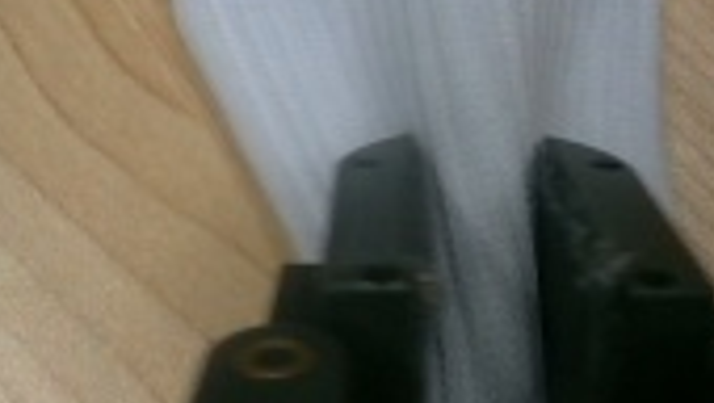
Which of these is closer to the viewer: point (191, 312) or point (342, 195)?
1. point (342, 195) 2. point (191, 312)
1.
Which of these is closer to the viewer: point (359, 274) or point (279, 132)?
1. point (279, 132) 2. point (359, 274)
2.
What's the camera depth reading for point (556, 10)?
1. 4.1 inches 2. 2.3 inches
1.
